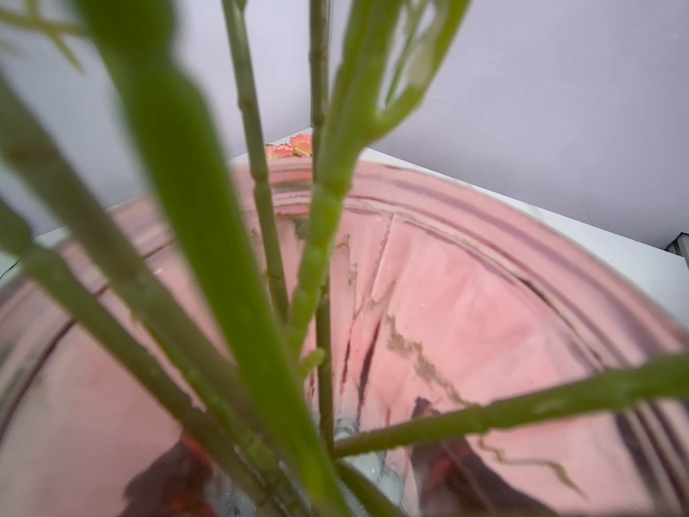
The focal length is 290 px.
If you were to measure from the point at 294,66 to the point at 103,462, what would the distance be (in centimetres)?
68.9

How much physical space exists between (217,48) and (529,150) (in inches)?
22.47

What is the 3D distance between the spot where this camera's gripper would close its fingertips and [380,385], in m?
0.044

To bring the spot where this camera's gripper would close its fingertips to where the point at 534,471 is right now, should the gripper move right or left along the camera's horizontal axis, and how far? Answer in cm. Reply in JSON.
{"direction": "right", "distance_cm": 6.2}

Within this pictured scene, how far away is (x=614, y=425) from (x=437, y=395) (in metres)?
0.052

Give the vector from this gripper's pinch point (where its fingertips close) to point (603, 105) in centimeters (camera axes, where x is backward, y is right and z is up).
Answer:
(-37.7, 40.8, 27.3)

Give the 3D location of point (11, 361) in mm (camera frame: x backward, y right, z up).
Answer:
(-66, -82, -24)

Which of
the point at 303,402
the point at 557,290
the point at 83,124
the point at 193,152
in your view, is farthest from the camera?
the point at 83,124

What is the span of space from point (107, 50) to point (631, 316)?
13.9 cm

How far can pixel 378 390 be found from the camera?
135 millimetres

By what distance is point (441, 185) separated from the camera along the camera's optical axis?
0.120 m

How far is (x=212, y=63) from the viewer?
465 millimetres

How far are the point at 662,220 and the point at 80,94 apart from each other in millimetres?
894

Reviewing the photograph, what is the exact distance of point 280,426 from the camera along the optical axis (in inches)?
2.67

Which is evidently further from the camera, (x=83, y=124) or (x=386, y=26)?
(x=83, y=124)

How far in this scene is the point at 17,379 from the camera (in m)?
0.066

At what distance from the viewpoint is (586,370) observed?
9.3cm

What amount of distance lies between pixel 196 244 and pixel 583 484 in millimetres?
115

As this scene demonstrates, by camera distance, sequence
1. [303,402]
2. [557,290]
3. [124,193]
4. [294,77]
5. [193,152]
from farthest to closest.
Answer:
[294,77] → [124,193] → [557,290] → [303,402] → [193,152]

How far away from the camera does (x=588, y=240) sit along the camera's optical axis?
19.29 inches

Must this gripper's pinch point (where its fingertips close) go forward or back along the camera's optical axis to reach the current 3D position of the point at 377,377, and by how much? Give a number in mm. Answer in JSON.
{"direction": "forward", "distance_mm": 39}

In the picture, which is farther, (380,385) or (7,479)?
(380,385)

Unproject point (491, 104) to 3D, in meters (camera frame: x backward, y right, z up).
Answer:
(-0.549, 0.269, 0.266)

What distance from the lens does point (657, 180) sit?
48.6 cm

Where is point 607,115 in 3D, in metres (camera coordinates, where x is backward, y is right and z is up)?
(-0.476, 0.410, 0.210)

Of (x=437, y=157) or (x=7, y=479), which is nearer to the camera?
(x=7, y=479)

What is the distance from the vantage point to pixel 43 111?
0.332 metres
